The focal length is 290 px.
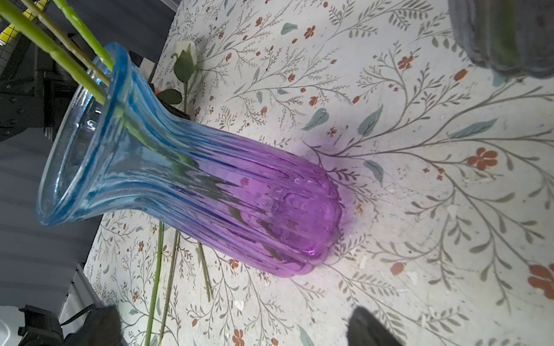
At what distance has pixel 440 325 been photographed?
21.5 cm

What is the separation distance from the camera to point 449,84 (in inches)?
10.07

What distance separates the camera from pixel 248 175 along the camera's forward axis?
0.20 meters

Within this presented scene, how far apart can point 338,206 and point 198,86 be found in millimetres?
389

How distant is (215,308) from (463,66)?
33.1 cm

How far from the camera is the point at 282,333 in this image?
282 mm

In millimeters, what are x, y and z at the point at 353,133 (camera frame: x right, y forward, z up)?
(72, 297, 37)

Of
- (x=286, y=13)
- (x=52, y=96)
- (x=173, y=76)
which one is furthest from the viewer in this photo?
(x=173, y=76)

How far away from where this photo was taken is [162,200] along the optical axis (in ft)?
0.53

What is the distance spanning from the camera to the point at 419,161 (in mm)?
252

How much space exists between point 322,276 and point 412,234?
0.08 metres

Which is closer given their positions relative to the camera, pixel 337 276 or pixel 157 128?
pixel 157 128

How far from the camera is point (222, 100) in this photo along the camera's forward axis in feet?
1.53

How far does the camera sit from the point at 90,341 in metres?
0.07

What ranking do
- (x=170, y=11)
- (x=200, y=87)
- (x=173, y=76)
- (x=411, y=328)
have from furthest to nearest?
(x=170, y=11), (x=173, y=76), (x=200, y=87), (x=411, y=328)

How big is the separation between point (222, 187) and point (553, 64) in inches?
8.40

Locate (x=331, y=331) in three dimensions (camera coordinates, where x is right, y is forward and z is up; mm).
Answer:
(42, 256, -122)

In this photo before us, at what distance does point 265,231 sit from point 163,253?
0.29m

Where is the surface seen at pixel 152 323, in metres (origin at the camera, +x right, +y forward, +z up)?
(-0.184, 0.409, -0.205)

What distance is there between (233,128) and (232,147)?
0.771 feet

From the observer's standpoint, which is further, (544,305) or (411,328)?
(411,328)

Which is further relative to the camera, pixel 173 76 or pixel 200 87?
pixel 173 76

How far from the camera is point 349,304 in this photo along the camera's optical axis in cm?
25.3
